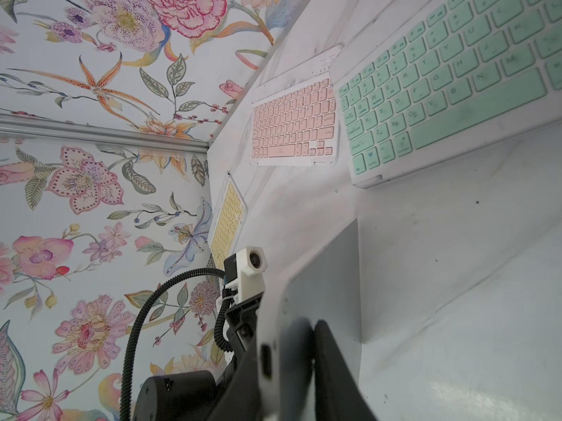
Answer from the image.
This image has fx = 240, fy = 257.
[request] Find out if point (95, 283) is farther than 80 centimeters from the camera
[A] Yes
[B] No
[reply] [B] No
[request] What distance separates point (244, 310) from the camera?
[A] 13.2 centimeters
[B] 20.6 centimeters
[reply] [B] 20.6 centimeters
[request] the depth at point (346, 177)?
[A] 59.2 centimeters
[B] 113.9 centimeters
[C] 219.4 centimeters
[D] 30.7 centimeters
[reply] [D] 30.7 centimeters
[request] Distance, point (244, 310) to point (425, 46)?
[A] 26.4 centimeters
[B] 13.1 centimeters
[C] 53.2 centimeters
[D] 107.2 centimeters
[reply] [A] 26.4 centimeters
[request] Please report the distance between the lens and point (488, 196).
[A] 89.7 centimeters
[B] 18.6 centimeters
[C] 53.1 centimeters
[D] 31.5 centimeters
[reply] [B] 18.6 centimeters
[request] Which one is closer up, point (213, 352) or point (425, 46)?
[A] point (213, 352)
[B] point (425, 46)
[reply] [B] point (425, 46)
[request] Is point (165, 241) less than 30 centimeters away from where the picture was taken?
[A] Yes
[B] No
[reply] [B] No
